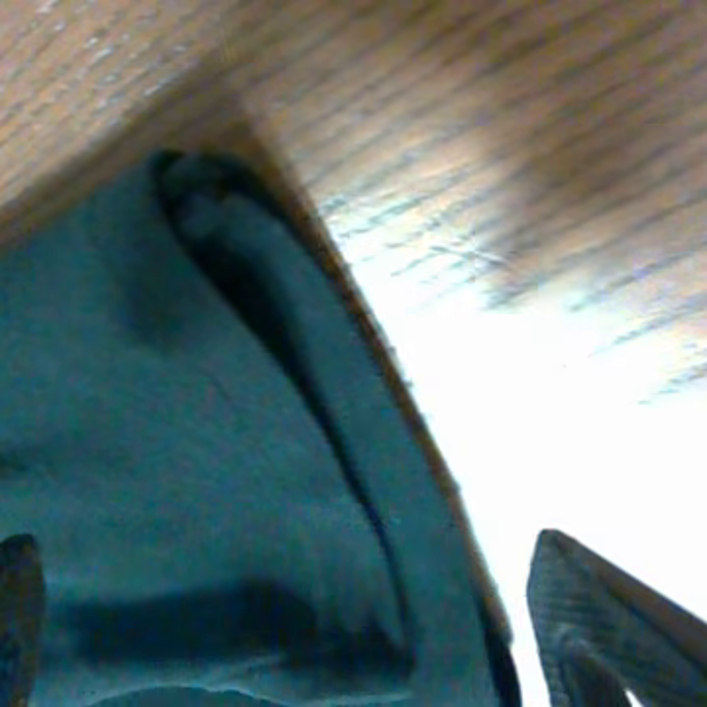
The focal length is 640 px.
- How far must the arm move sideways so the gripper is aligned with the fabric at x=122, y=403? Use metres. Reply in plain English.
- For the fingers to line up with the fabric at x=122, y=403, the hand should shift 0.034 metres to the left.
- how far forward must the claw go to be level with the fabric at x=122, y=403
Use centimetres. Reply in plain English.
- Only counting the approach direction, the fabric at x=122, y=403 is forward of the fingertip plane by 4.9 centimetres.
